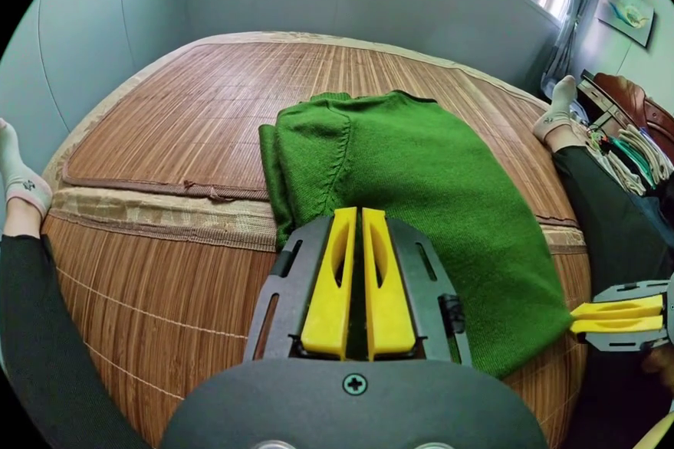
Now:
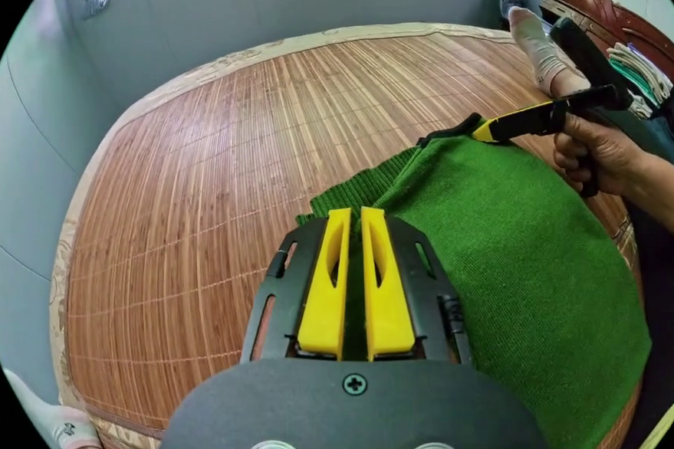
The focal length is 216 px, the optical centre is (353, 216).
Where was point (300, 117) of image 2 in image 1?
[327, 76]
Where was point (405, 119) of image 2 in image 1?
hidden
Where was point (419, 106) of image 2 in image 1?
hidden
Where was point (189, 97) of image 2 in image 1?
[257, 48]
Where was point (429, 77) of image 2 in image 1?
[427, 87]
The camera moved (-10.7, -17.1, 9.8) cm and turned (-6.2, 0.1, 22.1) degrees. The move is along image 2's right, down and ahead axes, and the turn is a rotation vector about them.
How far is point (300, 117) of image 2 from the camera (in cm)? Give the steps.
Same point in image 1: (327, 76)
Lens distortion: too large to triangulate
Depth ≈ 30.0 cm
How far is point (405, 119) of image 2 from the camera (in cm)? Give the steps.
Same point in image 1: hidden, so can't triangulate
Depth ≈ 28.9 cm
